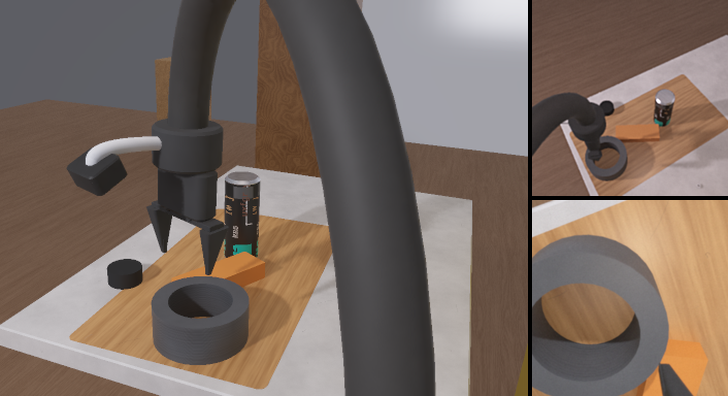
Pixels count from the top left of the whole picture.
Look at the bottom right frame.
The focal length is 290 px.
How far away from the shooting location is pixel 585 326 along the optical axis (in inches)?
9.63

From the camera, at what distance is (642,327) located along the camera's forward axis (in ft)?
0.630

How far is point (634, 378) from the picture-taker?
0.210 metres

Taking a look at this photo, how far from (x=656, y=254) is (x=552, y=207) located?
0.269 feet

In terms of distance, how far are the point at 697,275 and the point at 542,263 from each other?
0.395 ft

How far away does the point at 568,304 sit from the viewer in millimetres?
236

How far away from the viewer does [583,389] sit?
212 millimetres

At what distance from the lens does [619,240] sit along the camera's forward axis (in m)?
0.216

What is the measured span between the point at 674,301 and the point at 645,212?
0.246ft

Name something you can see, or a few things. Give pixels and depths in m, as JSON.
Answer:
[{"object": "block", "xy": [685, 367], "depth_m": 0.236}]

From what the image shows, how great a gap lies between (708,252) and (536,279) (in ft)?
0.419

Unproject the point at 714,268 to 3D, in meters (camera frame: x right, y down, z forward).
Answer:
(0.066, -0.023, 0.229)

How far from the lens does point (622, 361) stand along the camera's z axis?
0.214 metres

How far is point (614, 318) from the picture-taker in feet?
0.797

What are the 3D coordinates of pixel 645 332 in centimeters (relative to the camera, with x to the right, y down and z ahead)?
(1.0, 2.3, 19.4)
